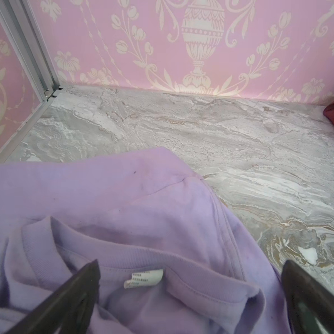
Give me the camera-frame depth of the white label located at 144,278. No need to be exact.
About 142 mm
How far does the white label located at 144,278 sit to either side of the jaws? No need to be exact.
Left 34 mm
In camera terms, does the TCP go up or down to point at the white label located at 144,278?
Down
